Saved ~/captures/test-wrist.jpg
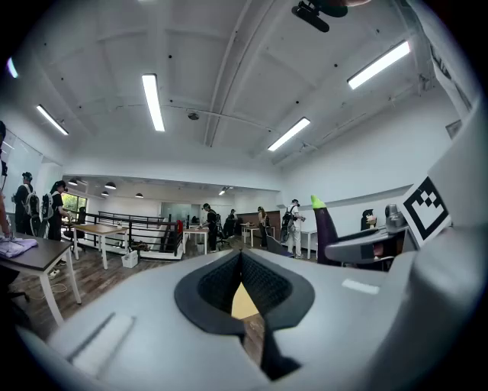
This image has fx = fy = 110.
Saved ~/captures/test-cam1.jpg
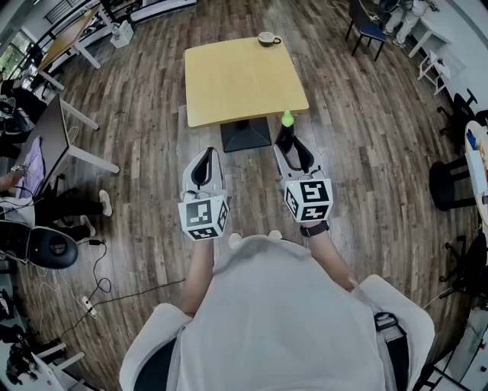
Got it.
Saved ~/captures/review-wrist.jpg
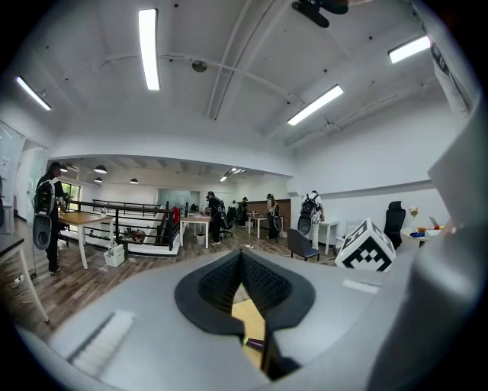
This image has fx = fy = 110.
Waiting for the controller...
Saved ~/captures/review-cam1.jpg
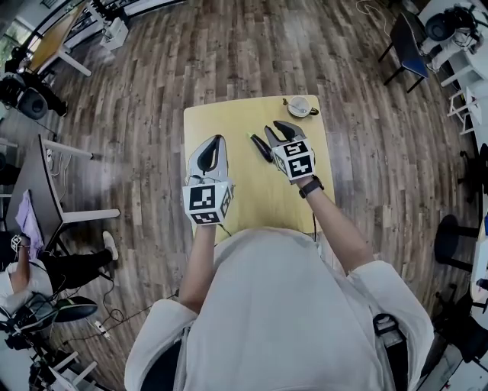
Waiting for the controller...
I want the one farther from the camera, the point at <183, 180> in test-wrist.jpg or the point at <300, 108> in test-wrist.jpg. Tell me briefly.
My answer is the point at <183, 180> in test-wrist.jpg.
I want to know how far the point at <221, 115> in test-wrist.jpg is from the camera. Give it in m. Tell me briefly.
Roughly 2.00 m.
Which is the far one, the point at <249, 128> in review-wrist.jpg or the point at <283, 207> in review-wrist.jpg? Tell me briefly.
The point at <283, 207> in review-wrist.jpg lies farther out.
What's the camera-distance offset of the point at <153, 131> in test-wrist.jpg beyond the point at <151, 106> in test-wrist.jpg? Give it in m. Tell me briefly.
Approximately 1.48 m.
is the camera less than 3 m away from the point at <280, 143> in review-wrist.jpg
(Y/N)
N
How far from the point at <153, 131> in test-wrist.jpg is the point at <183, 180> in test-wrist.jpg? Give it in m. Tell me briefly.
That's roughly 1.95 m.
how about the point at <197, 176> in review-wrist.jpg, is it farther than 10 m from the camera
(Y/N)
N
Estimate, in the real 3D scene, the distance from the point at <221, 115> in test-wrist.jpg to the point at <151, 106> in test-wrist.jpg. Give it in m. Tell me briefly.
Around 1.28 m, point to point.
